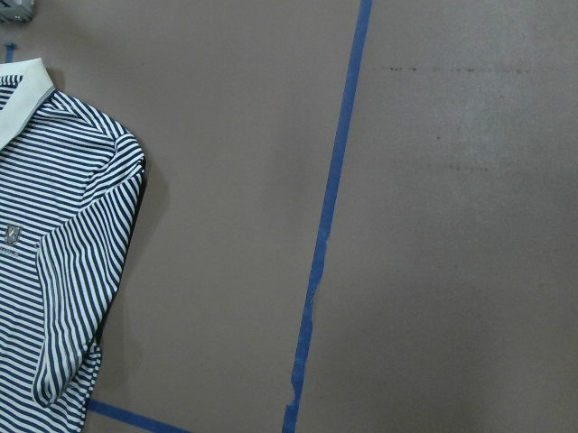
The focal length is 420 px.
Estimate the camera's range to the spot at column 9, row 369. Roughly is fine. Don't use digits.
Thirty-nine centimetres.
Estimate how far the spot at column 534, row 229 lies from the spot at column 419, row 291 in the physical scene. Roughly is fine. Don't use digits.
Nine centimetres.
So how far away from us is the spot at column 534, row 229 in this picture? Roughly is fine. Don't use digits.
Twenty-nine centimetres.
